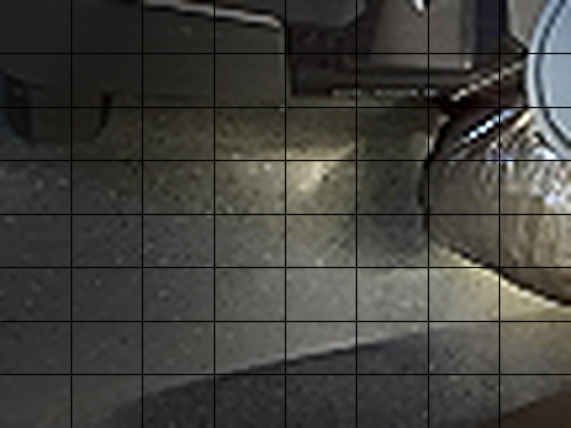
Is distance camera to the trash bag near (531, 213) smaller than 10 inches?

no

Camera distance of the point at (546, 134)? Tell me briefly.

10.3 inches.

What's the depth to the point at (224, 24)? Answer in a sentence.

That's 12.1 inches.

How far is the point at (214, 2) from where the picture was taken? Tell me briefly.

Roughly 11.5 inches from the viewpoint.

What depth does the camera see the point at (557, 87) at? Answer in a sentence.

It's 9.8 inches away.

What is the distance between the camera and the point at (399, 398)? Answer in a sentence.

It's roughly 25.6 inches from the lens.

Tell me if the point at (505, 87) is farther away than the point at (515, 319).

no

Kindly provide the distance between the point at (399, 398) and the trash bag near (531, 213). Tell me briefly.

Close to 13.0 inches.

